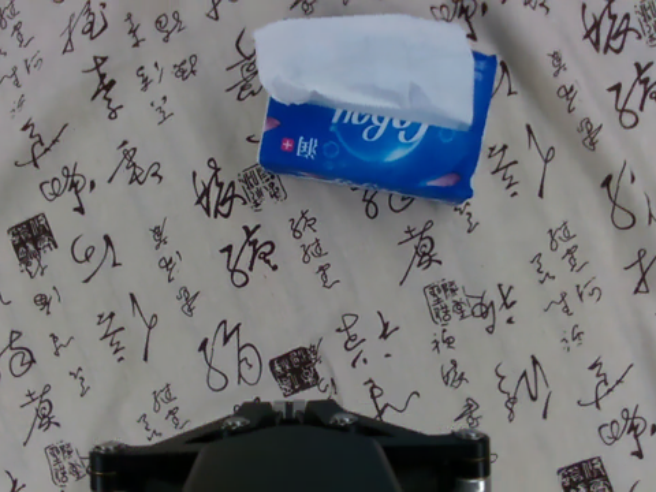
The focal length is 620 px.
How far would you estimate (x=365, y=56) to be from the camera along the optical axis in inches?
14.84

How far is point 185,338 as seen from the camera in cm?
43.7

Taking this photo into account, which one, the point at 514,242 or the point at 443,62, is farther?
the point at 514,242

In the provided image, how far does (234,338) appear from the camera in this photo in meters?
0.436

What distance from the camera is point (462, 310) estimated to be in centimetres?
43.1

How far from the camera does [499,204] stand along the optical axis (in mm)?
430

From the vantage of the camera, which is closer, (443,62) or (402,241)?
(443,62)

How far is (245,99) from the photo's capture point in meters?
0.433

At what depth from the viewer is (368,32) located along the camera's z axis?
15.10 inches

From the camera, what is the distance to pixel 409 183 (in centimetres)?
38.8

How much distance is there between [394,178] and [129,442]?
266mm

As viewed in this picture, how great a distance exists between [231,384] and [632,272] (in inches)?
11.15

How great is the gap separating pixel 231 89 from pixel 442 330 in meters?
0.223

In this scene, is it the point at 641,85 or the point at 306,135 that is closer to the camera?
the point at 306,135

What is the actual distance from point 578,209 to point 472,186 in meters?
0.072

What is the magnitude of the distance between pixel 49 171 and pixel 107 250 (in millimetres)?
70

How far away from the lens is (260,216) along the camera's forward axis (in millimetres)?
435

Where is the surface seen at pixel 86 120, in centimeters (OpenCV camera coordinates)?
(-17.1, -8.9, 43.3)

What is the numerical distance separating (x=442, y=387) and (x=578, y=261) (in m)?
0.125

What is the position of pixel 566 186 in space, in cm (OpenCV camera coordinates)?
(16.0, -4.0, 42.8)

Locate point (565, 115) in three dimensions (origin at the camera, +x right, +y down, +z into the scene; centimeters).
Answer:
(15.7, -8.7, 42.3)
